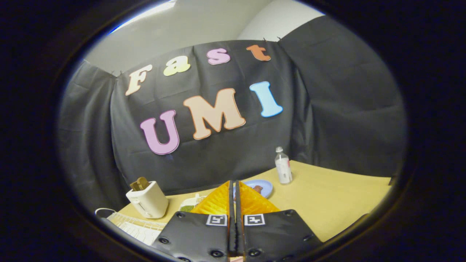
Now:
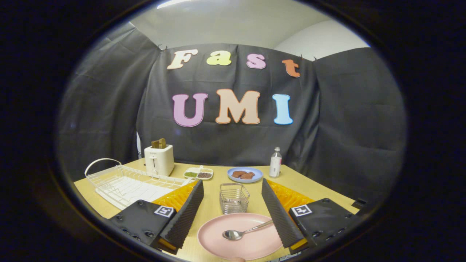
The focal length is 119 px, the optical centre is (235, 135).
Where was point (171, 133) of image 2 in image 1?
[154, 166]
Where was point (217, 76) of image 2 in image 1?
[180, 85]
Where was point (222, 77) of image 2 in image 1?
[186, 85]
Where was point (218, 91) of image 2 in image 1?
[186, 103]
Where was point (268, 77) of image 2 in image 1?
[238, 69]
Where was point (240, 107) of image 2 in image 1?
[216, 112]
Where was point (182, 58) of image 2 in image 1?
[137, 78]
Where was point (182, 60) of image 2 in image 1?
[139, 81]
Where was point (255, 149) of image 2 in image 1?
[253, 154]
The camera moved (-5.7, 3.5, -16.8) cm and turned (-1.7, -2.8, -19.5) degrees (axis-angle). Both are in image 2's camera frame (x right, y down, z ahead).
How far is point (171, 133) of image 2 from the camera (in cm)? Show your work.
In image 1: (154, 166)
Lens distortion: too large to triangulate
Estimated depth ≈ 89.0 cm
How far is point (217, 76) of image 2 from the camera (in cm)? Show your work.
In image 1: (180, 85)
Lens distortion: too large to triangulate
Estimated depth ≈ 90.9 cm
